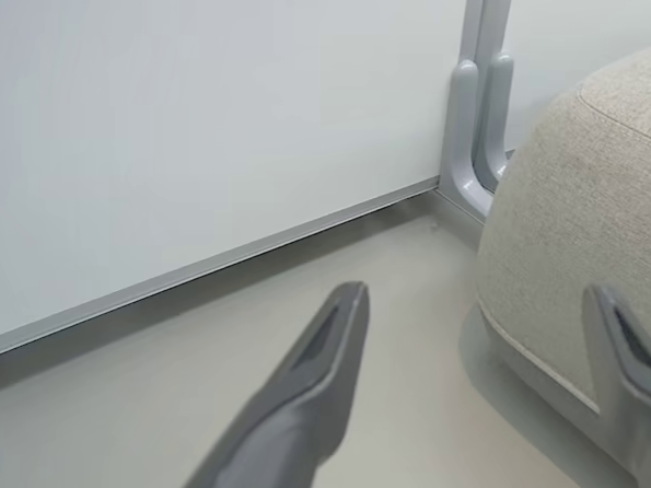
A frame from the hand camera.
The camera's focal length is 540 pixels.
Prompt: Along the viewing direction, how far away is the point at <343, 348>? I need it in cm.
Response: ~8.7 cm.

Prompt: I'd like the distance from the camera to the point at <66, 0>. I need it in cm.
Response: ~41.3 cm.

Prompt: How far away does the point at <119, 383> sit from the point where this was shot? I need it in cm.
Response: ~56.5 cm.

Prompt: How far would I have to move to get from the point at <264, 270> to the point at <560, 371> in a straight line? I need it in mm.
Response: ~395 mm.

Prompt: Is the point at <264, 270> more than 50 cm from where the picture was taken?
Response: Yes.

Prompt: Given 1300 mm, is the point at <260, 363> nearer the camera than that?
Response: Yes.

